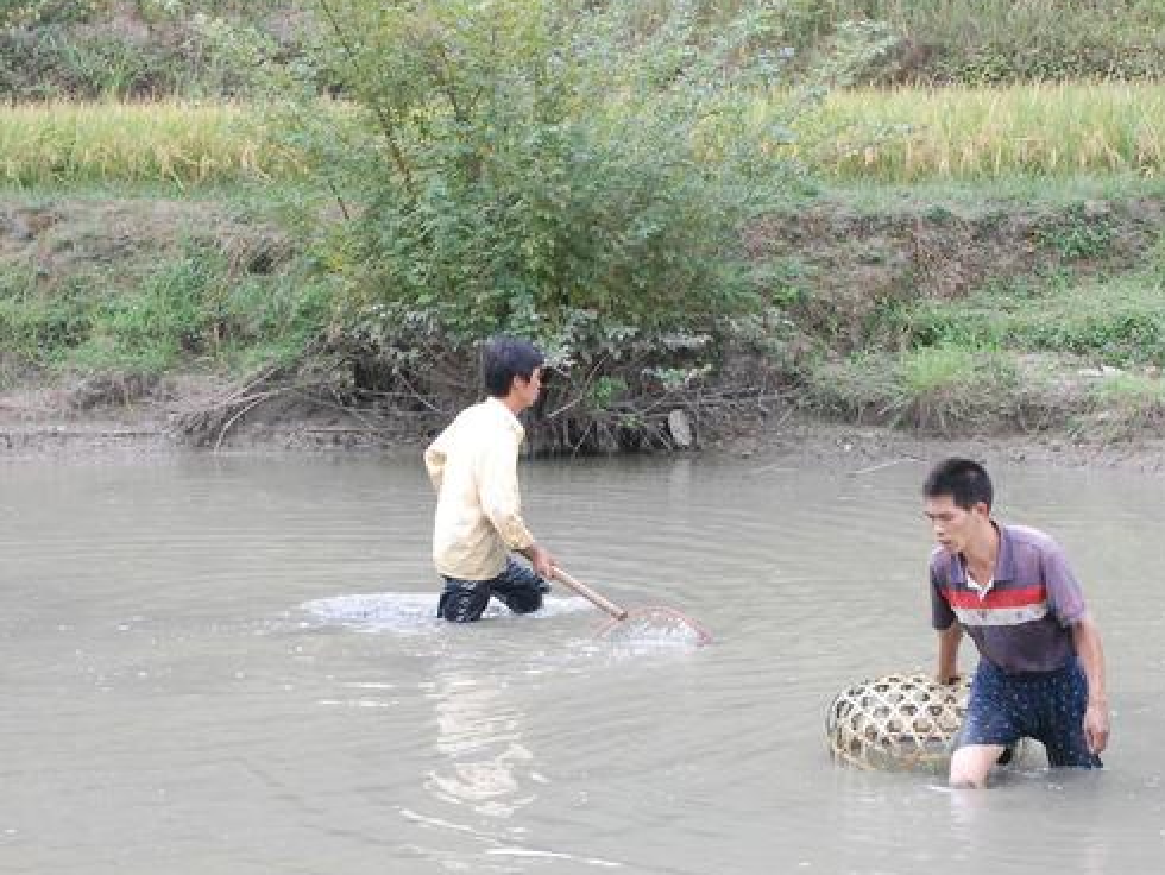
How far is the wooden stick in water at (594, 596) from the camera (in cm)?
1435.5
